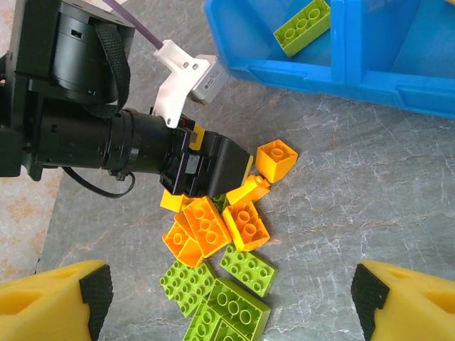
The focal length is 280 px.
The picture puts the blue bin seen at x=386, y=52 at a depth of 0.243 m.
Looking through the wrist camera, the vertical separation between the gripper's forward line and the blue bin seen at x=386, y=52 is 0.058 m up.
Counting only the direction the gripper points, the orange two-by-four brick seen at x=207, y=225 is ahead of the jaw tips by 0.181 m.
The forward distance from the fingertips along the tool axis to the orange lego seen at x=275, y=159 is 0.204 m.
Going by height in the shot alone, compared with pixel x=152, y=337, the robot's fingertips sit higher.
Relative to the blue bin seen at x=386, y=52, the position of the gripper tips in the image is lower.
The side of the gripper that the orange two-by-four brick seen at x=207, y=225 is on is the left.
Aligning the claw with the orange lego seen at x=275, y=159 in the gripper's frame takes 0.048 m to the right and 0.050 m down.
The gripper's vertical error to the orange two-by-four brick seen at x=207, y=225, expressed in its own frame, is 0.120 m down.
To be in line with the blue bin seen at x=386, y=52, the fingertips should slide 0.137 m to the right.
